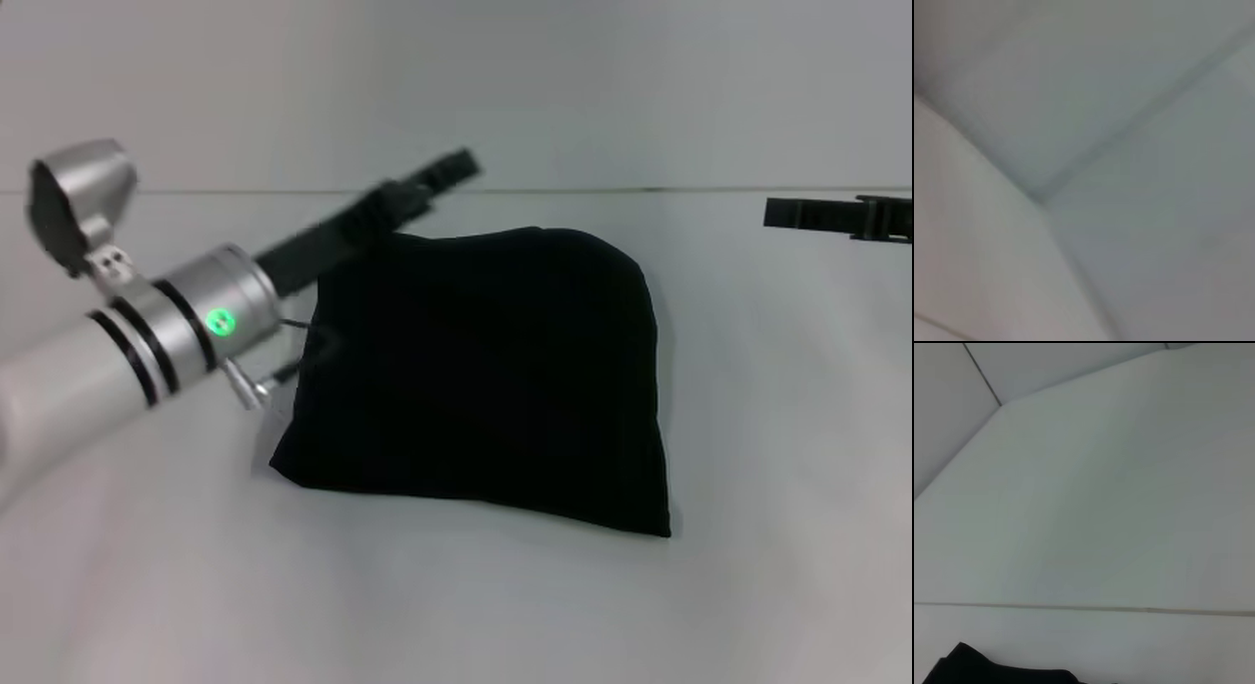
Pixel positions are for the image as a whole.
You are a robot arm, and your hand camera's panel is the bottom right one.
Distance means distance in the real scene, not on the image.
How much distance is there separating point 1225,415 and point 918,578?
1.514 ft

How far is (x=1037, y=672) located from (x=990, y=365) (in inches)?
32.35

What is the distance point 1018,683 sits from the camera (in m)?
0.46

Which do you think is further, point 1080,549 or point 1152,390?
point 1152,390

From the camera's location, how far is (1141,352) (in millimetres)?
969

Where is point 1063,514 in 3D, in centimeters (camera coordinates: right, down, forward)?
(-2.6, 0.1, 66.9)

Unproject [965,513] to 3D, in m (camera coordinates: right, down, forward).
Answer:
(-0.189, 0.000, 0.825)

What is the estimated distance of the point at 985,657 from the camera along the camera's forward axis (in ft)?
1.68

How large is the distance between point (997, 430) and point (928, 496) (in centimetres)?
20.4

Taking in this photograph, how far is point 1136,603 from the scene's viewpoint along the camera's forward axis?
1.564 feet

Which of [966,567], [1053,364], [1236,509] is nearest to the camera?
[1236,509]

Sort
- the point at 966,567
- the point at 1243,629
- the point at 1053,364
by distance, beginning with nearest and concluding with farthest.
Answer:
the point at 1243,629, the point at 966,567, the point at 1053,364

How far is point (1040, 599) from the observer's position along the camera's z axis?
55.1cm

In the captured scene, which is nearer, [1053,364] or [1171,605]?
[1171,605]

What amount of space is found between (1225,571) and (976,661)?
0.25m

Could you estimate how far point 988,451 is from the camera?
1002 mm

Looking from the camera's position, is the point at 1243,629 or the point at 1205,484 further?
the point at 1205,484

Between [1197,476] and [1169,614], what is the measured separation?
7.76 inches

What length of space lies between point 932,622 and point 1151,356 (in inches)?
23.87

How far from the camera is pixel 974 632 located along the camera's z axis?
0.56 meters

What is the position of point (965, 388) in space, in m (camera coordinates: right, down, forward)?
(-0.257, -0.269, 1.123)

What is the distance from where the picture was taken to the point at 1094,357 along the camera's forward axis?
1012 mm

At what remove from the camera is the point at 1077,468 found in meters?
0.75
